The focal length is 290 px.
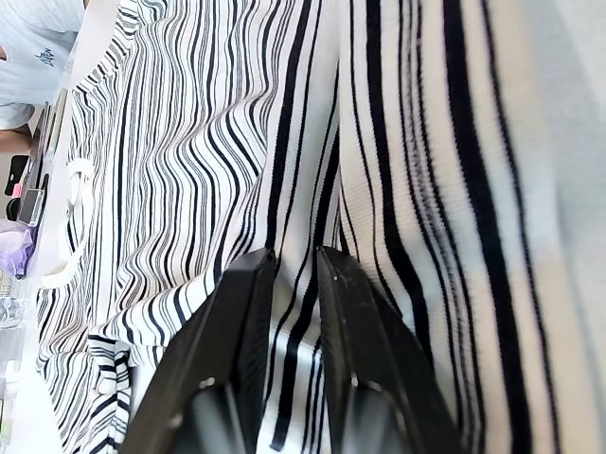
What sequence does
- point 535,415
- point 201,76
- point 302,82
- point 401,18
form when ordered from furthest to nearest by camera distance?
point 201,76, point 302,82, point 401,18, point 535,415

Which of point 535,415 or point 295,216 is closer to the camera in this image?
point 535,415

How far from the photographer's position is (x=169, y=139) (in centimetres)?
18.3

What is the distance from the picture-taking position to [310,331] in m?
0.096

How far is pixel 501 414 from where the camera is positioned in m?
0.063

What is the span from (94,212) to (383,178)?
0.272 metres

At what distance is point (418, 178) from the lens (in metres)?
0.072

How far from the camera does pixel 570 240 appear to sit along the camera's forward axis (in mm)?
61

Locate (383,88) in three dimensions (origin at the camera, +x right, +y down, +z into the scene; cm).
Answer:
(2.3, -4.7, 8.6)

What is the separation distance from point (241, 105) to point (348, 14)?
59 millimetres

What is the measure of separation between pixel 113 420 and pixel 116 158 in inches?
7.72

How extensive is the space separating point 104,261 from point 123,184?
6.1 cm

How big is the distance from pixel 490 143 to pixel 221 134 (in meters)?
0.116

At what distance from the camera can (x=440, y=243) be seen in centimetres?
7.0

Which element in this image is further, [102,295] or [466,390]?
[102,295]

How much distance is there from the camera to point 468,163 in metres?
0.067

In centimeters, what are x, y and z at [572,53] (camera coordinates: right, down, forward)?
(6.3, -4.5, 6.7)

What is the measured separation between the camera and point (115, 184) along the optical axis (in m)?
0.230

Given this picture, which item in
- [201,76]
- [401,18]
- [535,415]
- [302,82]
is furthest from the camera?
[201,76]

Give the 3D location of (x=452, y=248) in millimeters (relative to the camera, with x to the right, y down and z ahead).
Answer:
(35, 1, 69)

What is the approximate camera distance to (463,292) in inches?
2.69

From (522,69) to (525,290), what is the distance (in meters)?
0.052

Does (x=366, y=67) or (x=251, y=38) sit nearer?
(x=366, y=67)
